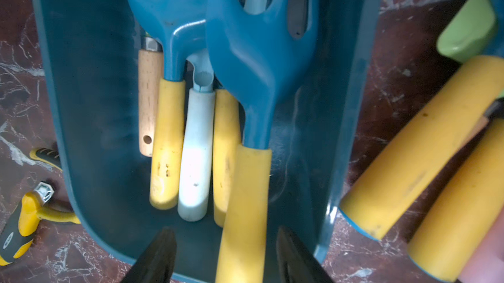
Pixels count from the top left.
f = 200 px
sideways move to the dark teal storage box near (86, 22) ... Left by 0.091 meters.
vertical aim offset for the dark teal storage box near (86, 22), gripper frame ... Up by 0.087 meters.
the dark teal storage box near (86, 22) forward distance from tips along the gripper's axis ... 0.077 meters.
